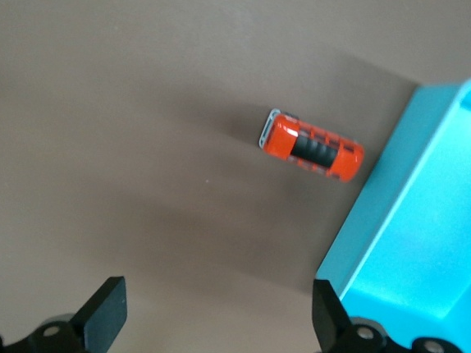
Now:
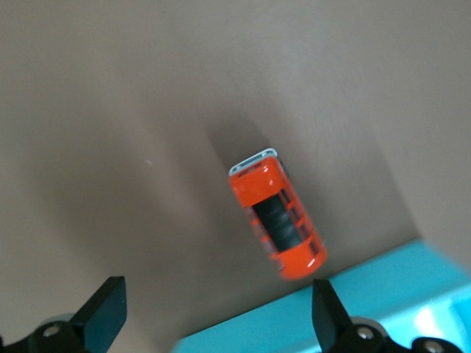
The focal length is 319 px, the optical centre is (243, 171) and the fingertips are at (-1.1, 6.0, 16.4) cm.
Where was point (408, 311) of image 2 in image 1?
[435, 134]
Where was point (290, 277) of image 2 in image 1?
[349, 177]
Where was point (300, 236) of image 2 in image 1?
[334, 148]
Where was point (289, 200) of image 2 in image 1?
[309, 132]
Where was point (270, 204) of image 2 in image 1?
[299, 144]
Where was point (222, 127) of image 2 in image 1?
[233, 122]
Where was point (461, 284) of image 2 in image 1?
[456, 92]
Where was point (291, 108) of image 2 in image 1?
[264, 75]
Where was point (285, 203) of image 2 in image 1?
[308, 136]
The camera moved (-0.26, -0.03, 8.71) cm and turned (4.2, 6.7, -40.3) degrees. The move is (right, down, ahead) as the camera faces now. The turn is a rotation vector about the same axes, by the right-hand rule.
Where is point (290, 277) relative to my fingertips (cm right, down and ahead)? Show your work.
In image 1: (349, 177)
Lens distortion: small
Without the rotation = (349, 177) rotated by (-4.2, -6.7, 40.3) degrees = (277, 252)
Parallax in y = 252 − 277 = -25 px
Pixels from centre = 252 − 171 = 81 px
Depth = (focal length × move down − pixels from centre × move ahead) ÷ parallax = (319 × (-0.03) − 81 × 8.71) ÷ (-25) = (-9.57 − 705.51) ÷ (-25) = -715.08 ÷ (-25) = 28.6 cm
Right of the camera = (x − centre x) × depth ÷ focal length = (290 − 243) × 28.6 ÷ 319 = 4.2 cm
Down from the camera = (y − centre y) × depth ÷ focal length = (277 − 171) × 28.6 ÷ 319 = 9.5 cm
From the fingertips = (right, down, depth) − fingertips = (4.2, 9.5, 28.6) − (-1.1, 6.0, 16.4) = (5.3, 3.5, 12.2) cm
Between the fingers? no
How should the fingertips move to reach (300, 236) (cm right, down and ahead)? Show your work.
In image 1: (334, 148)
Lens distortion: small
Without the rotation = (334, 148) rotated by (-4.2, -6.7, 40.3) degrees = (284, 220)
Parallax in x = 284 − 300 = -16 px
Pixels from centre = 284 − 243 = 41 px
Depth = (focal length × move right − pixels from centre × move ahead) ÷ parallax = (319 × (-0.26) − 41 × 8.71) ÷ (-16) = (-82.94 − 357.11) ÷ (-16) = -440.05 ÷ (-16) = 27.5 cm
Right of the camera = (x − centre x) × depth ÷ focal length = (300 − 243) × 27.5 ÷ 319 = 4.9 cm
Down from the camera = (y − centre y) × depth ÷ focal length = (236 − 171) × 27.5 ÷ 319 = 5.6 cm
From the fingertips = (right, down, depth) − fingertips = (4.9, 5.6, 27.5) − (-1.1, 6.0, 16.4) = (6.0, -0.4, 11.1) cm
Between the fingers? no
